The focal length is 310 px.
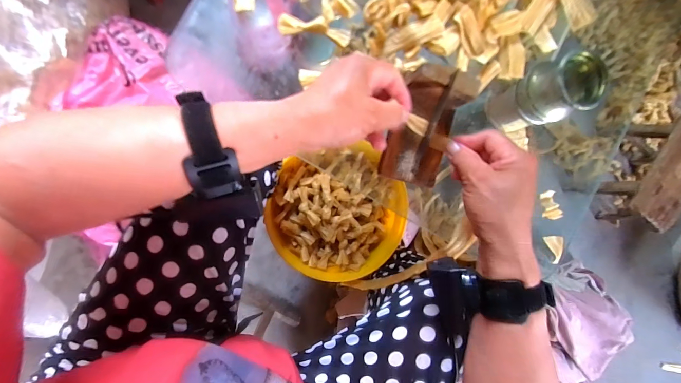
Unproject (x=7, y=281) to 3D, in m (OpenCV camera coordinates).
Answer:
(-0.173, 0.047, 0.160)

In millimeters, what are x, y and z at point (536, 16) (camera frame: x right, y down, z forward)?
(215, -193, 340)

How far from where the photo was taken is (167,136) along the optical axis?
0.207 m

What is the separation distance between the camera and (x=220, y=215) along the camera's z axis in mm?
294

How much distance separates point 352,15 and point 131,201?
266mm

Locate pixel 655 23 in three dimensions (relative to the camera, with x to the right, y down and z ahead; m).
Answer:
(0.813, -0.434, 0.800)

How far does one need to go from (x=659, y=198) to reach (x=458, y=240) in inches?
26.71

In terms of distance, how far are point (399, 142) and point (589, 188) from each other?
798 millimetres

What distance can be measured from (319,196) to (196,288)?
0.290 m

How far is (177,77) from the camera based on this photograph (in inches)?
11.65

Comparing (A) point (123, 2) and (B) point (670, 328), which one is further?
(B) point (670, 328)

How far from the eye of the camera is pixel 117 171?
19.7 cm

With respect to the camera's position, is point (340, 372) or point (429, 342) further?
point (340, 372)

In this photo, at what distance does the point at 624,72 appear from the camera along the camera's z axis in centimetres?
84.2

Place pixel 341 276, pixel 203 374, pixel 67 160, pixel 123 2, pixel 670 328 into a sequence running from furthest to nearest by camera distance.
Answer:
pixel 670 328, pixel 123 2, pixel 341 276, pixel 203 374, pixel 67 160

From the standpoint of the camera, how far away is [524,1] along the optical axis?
33.6 centimetres

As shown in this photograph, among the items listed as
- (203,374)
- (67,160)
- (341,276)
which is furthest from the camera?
(341,276)

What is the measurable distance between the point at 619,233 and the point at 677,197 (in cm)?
19.8

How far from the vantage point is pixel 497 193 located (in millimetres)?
267

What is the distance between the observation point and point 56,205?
0.615 ft

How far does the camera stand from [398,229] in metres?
0.576

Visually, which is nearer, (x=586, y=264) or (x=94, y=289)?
(x=94, y=289)

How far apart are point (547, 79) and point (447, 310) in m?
0.314
